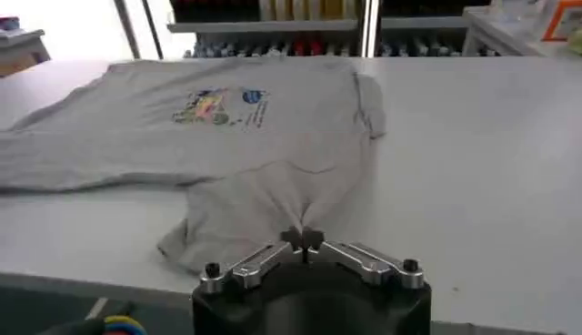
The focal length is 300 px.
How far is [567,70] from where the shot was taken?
563 millimetres

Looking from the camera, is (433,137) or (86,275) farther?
(433,137)

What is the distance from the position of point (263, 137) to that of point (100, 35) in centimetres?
244.3

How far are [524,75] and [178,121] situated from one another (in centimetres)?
62.5

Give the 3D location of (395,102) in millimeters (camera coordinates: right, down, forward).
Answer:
(165, -116, 491)

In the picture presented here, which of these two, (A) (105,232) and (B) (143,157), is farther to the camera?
(B) (143,157)

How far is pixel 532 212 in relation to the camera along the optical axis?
0.941ft

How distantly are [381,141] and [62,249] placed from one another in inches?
14.68

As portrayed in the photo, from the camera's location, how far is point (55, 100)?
57.6cm

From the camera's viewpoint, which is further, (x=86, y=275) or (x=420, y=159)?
(x=420, y=159)

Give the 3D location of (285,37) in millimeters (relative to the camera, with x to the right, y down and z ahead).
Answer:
(-44, -707, 1568)

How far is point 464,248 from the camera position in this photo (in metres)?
0.259

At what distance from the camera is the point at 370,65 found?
0.630 metres

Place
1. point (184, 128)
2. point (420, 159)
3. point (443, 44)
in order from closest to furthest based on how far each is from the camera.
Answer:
point (420, 159) → point (184, 128) → point (443, 44)

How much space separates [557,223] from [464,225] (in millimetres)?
85

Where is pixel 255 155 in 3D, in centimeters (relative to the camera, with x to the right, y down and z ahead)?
(-4.9, -2.3, 38.5)

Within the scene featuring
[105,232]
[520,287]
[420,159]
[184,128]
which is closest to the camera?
[520,287]

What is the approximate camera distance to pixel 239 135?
0.430m

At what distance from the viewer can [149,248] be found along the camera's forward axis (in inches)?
10.91

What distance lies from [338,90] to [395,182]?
0.258 m

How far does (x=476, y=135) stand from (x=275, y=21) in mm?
1168

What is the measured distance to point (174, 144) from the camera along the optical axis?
16.31 inches

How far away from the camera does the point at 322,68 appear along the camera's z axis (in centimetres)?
62.6
